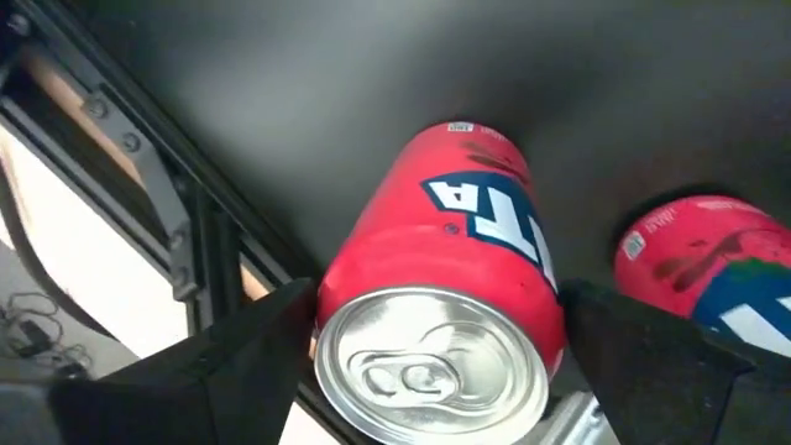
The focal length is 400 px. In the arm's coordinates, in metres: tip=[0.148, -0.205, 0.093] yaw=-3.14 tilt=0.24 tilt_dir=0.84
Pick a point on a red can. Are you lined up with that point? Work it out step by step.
Red can: pixel (446, 272)
Going straight down, the gripper lands at: (435, 295)
Offset right in the image ≈ 0.003 m
Offset up in the image ≈ 0.019 m
Image right, in the arm's axes = (cos(yaw), sin(yaw)) = (cos(-3.14), sin(-3.14)) = (-1.000, -0.002)
Image up, in the arm's axes = (-sin(yaw), cos(yaw)) = (0.002, -1.000)
Move = offset right × image right + offset up × image up = 0.003 × (-1.000, -0.002) + 0.019 × (0.002, -1.000) = (-0.003, -0.019) m
Goal = tip + move = (0.148, -0.205) + (-0.003, -0.019) = (0.145, -0.224) m
Length of the move = √((-0.003)² + (-0.019)²) = 0.019 m
Lined up (within 0.02 m)? 0.019 < 0.02, so yes
